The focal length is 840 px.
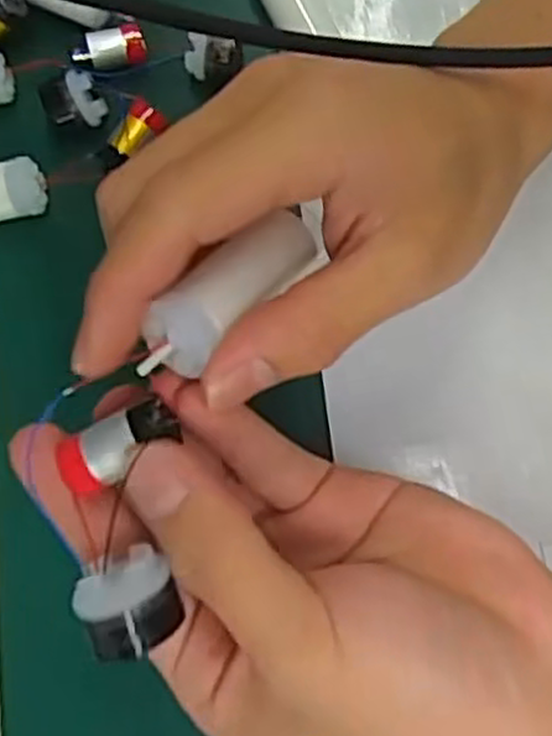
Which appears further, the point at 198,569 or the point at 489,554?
the point at 489,554

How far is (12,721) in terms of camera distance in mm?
307

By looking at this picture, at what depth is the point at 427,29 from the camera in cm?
31.4

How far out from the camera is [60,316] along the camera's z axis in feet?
1.06

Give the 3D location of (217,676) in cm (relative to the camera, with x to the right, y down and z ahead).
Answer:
(-1.3, 7.4, 22.5)

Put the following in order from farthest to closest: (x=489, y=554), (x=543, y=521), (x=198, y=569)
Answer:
(x=543, y=521) > (x=489, y=554) > (x=198, y=569)

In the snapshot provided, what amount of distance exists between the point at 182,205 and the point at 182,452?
0.06 m

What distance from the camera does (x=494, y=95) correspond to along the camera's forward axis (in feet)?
0.73

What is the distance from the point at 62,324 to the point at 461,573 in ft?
0.58

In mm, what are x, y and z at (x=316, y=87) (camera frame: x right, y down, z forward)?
(9, -66, 190)

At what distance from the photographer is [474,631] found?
0.679ft

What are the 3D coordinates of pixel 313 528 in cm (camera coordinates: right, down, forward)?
(1.1, 4.2, 23.9)

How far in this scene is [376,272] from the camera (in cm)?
20.3

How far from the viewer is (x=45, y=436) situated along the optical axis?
0.22 m

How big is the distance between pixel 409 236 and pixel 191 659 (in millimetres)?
118

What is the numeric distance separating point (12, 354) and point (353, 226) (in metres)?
0.17

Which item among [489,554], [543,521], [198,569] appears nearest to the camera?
[198,569]

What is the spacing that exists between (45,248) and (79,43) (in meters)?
0.08

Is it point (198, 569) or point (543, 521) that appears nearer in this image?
point (198, 569)

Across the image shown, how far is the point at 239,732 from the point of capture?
22.4 cm

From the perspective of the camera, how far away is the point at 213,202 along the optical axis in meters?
0.19

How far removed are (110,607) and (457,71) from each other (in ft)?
0.52
